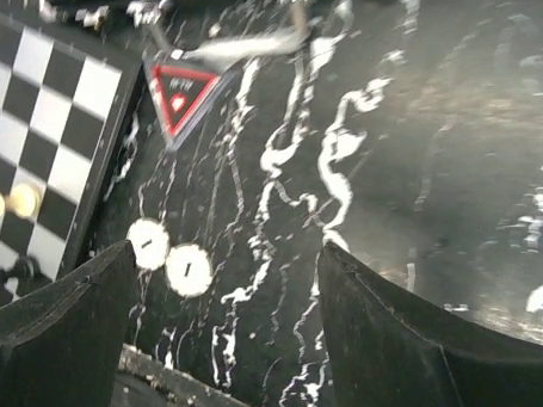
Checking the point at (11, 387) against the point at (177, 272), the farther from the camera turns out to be the point at (177, 272).
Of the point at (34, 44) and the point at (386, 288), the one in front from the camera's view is the point at (386, 288).
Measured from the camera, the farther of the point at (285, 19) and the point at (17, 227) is the point at (17, 227).
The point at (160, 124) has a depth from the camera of 14 inches.
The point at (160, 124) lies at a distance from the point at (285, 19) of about 5 inches.
